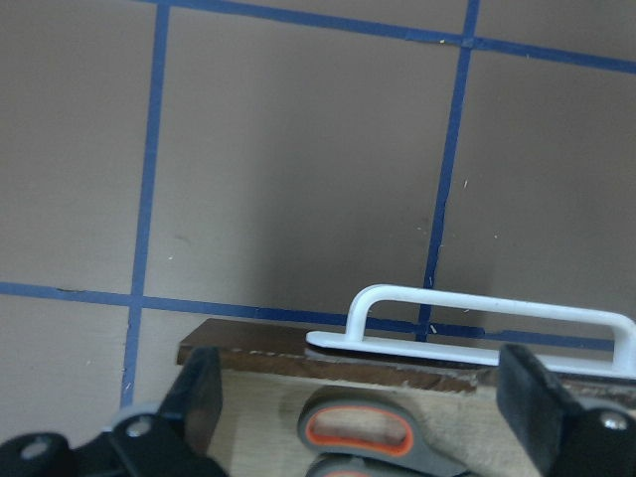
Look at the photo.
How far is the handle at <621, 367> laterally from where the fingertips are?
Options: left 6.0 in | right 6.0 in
right 6.0 in
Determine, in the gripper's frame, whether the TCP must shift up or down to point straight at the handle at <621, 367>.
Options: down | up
down
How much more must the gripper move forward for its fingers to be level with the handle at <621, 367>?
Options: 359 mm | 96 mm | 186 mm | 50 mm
96 mm
